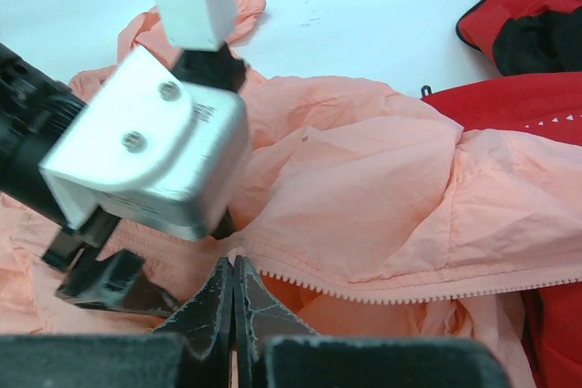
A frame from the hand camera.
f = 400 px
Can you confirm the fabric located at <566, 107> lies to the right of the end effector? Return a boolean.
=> true
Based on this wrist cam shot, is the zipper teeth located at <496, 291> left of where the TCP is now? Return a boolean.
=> false
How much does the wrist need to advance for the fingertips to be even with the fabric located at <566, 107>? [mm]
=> roughly 171 millimetres
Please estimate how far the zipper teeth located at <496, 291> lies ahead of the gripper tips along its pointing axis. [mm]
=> roughly 13 millimetres
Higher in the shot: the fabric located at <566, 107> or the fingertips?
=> the fabric located at <566, 107>
